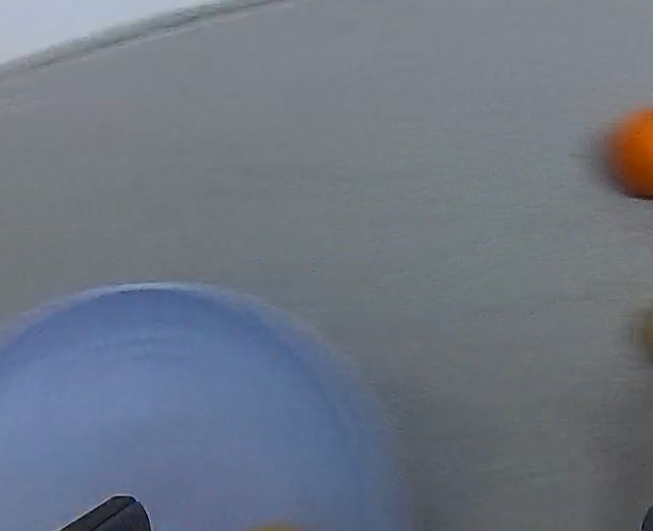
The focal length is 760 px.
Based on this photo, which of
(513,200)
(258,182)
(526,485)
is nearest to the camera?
(526,485)

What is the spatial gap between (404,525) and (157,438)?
0.309 feet

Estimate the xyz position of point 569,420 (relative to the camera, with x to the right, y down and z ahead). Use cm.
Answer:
(8.4, 5.4, 25.0)

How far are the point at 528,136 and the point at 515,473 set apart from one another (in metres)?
0.147

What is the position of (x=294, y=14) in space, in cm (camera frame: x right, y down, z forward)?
(-1.8, -13.1, 38.0)

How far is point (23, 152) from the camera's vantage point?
1.203ft

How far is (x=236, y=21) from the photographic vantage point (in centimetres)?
38.6

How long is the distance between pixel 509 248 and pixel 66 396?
0.599ft

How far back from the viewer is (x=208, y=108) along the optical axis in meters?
0.357

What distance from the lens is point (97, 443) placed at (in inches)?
10.61

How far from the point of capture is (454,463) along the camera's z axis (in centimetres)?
25.0

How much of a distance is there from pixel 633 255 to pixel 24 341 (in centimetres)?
24.0

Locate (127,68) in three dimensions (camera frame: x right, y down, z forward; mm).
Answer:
(-107, -105, 384)

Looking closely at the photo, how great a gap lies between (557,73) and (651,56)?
49 millimetres

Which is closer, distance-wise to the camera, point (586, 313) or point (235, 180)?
point (586, 313)

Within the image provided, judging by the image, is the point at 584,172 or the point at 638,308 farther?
the point at 584,172

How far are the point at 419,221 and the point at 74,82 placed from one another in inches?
8.29

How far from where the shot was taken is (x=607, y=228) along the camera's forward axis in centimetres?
28.6

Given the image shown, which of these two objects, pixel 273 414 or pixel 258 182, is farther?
pixel 258 182

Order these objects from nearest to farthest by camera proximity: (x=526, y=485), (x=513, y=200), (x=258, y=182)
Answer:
(x=526, y=485)
(x=513, y=200)
(x=258, y=182)

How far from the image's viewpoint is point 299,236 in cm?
31.0

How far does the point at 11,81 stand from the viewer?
1.309 ft

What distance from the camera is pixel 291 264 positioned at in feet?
0.997
